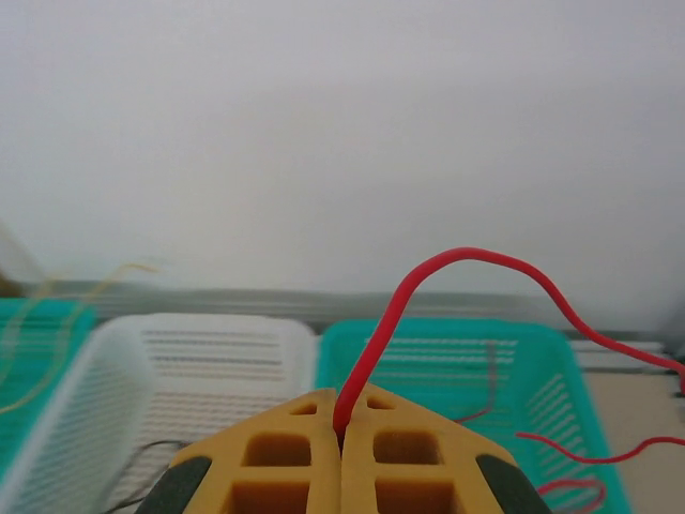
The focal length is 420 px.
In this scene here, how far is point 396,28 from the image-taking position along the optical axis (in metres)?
0.334

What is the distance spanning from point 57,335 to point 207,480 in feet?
1.957

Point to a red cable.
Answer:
[460, 257]

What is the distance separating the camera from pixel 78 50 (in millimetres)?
374

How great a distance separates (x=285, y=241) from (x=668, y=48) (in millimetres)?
403

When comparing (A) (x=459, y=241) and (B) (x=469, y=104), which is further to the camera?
(A) (x=459, y=241)

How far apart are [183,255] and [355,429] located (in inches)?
20.81

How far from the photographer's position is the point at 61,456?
0.418 meters

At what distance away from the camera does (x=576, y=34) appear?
1.070ft

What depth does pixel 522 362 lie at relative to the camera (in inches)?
18.39

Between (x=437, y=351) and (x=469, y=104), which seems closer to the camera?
(x=469, y=104)

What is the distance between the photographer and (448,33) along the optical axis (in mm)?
334

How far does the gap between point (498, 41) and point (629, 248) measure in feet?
1.003

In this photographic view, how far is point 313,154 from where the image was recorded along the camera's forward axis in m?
0.425

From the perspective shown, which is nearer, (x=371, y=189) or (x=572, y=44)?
(x=572, y=44)

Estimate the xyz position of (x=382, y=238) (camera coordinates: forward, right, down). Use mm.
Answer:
(501, 51, -19)

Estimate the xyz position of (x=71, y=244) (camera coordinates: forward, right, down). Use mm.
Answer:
(571, -367, -13)

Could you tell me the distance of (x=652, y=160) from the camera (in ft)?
1.309
